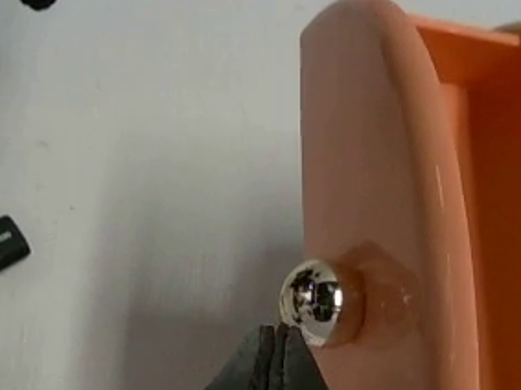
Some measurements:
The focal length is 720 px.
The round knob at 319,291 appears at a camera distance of 17.7 cm.
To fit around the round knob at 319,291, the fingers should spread 2.0 cm.
